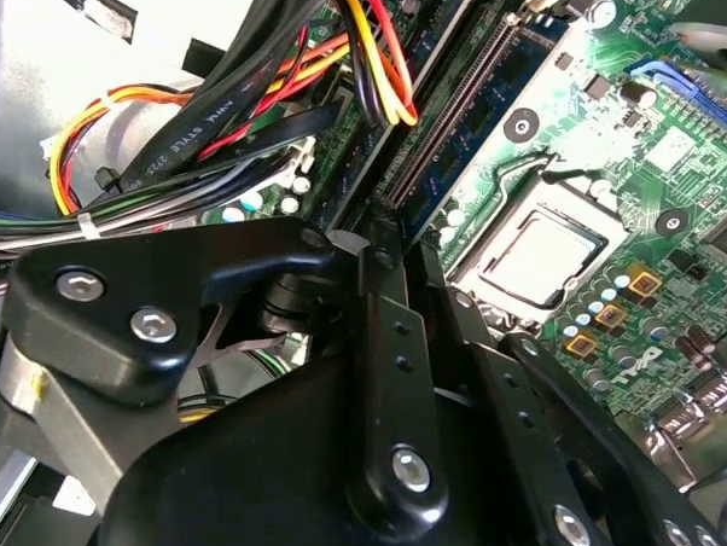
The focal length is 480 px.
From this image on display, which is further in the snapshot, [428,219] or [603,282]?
[603,282]

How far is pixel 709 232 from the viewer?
185mm

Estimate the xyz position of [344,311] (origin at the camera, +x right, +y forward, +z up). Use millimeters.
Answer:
(-4, 110, -9)

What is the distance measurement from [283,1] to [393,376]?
6.7 cm

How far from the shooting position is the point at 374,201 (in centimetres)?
16.5

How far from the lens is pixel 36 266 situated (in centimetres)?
6.8

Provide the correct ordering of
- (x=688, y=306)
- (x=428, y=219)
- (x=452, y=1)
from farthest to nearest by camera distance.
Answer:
(x=688, y=306)
(x=428, y=219)
(x=452, y=1)

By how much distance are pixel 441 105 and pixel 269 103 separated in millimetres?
69

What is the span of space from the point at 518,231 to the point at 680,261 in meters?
0.072

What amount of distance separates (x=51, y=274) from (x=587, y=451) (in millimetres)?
102

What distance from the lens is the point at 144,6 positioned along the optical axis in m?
0.101

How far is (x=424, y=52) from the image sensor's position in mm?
127

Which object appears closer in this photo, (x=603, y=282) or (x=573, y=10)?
(x=573, y=10)

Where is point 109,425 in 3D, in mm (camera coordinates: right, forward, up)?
(-34, 64, -20)

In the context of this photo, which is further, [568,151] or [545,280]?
[545,280]

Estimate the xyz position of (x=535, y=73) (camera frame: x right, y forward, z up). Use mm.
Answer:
(47, 129, 54)

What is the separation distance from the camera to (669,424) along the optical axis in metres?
0.239

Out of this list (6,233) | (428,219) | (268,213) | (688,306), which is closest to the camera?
(6,233)

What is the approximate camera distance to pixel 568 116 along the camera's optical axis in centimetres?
15.9

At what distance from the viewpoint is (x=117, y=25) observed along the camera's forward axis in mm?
102

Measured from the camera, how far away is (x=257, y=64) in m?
0.089

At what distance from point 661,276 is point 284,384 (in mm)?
180

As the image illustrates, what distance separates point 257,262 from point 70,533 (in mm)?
176
